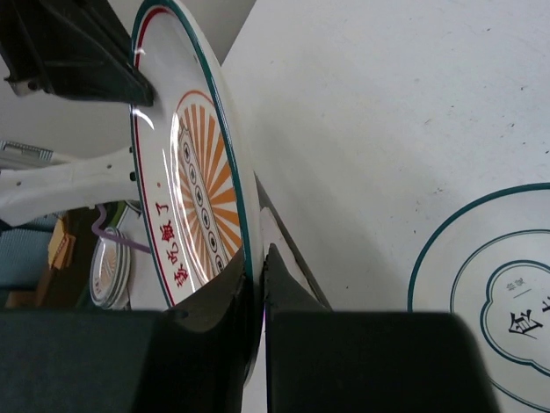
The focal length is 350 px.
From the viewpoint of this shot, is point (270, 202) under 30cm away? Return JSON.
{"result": false}
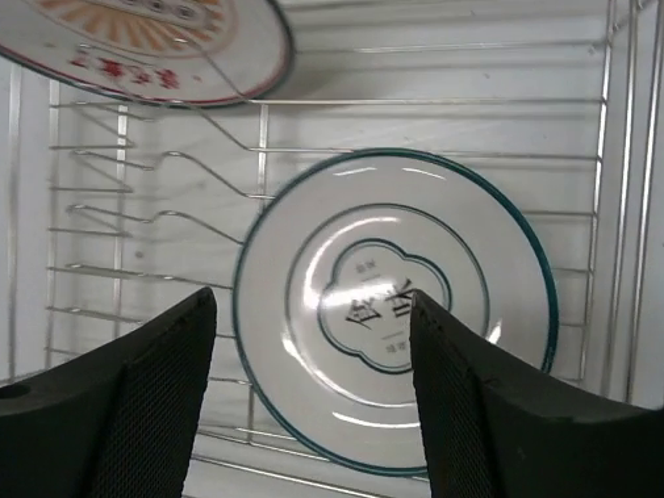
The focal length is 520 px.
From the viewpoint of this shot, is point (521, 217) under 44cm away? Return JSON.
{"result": true}
